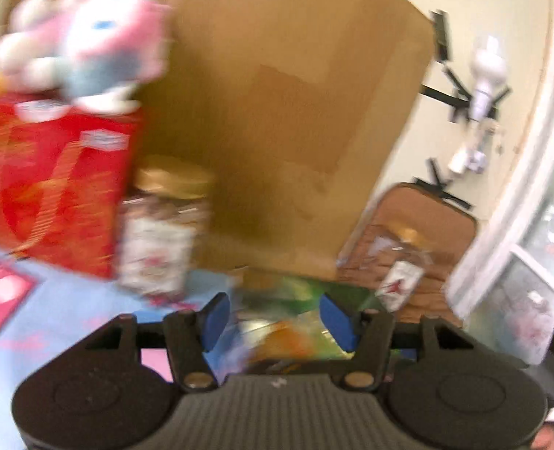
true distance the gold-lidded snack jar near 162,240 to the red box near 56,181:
14 centimeters
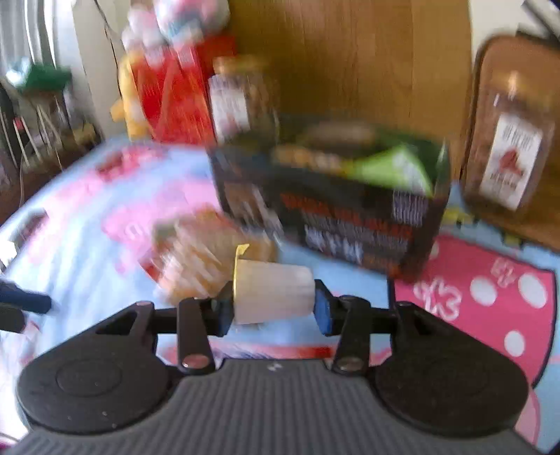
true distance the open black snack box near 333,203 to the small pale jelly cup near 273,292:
9 centimeters
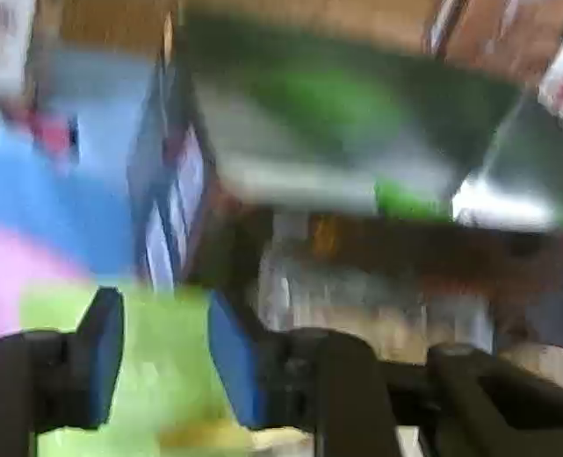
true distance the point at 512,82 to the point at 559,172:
7 centimeters
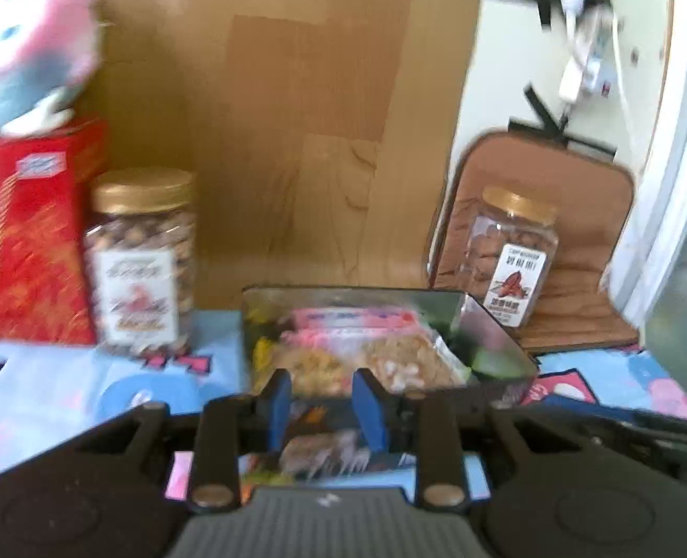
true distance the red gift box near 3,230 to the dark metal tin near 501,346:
42 centimeters
